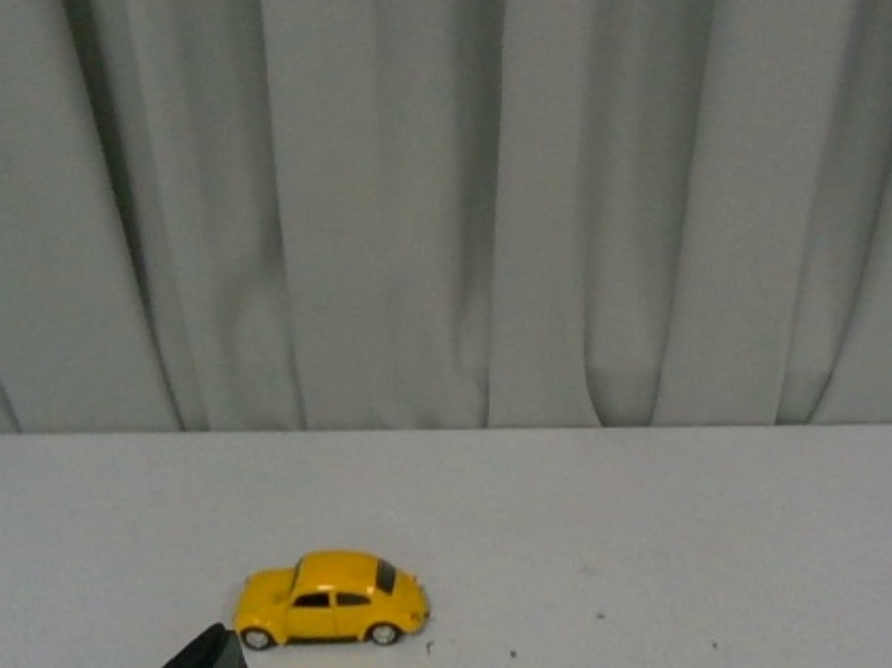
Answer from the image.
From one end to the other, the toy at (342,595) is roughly 0.098 m.
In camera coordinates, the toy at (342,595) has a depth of 0.430 m.
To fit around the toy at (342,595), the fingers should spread 0.046 m.
